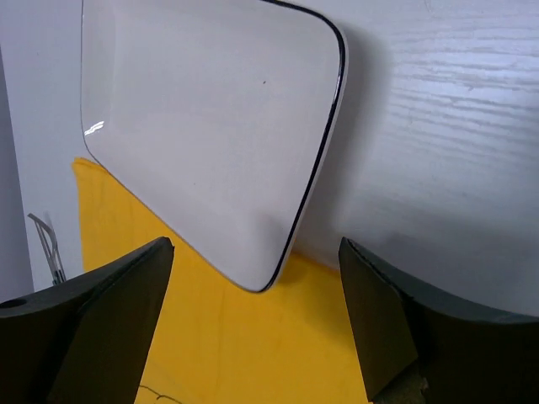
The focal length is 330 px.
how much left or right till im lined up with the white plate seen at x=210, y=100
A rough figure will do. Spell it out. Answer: left three centimetres
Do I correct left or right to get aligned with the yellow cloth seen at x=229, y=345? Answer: left
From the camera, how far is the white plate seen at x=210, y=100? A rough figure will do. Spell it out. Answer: twenty-three centimetres
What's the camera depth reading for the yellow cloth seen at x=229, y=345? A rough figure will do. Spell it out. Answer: twenty-six centimetres
